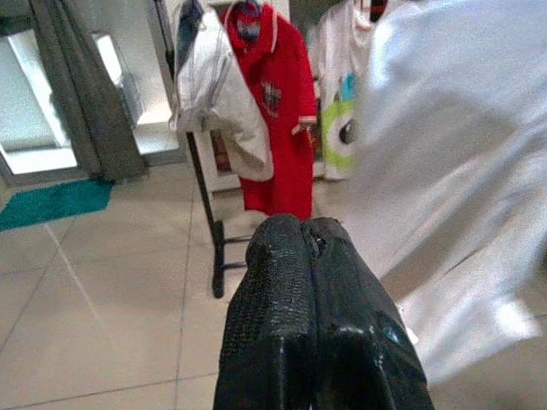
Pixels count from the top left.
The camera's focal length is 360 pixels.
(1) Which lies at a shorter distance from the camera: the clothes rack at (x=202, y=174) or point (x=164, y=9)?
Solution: Looks like point (x=164, y=9).
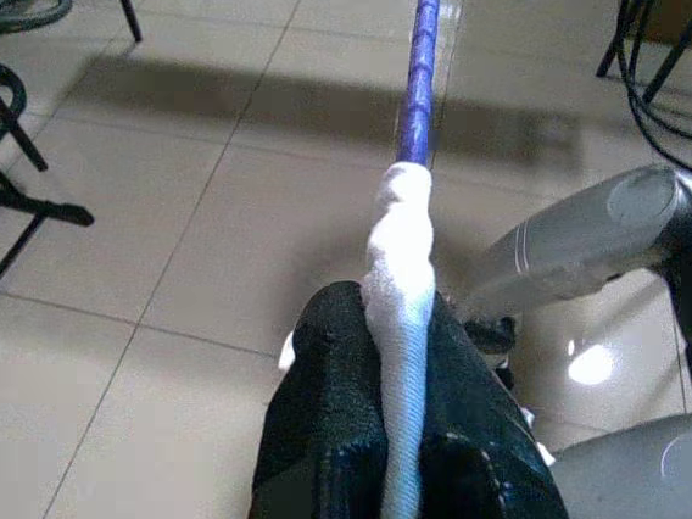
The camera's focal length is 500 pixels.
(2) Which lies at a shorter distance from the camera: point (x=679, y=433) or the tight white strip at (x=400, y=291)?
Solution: Looks like the tight white strip at (x=400, y=291).
